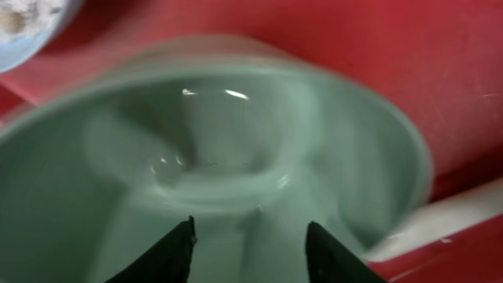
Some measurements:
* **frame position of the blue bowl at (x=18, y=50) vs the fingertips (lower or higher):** Higher.
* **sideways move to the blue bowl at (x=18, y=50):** 0.11 m to the left.
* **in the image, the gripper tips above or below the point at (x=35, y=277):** Above.
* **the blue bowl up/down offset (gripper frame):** 0.06 m up.
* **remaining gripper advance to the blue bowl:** 0.05 m.
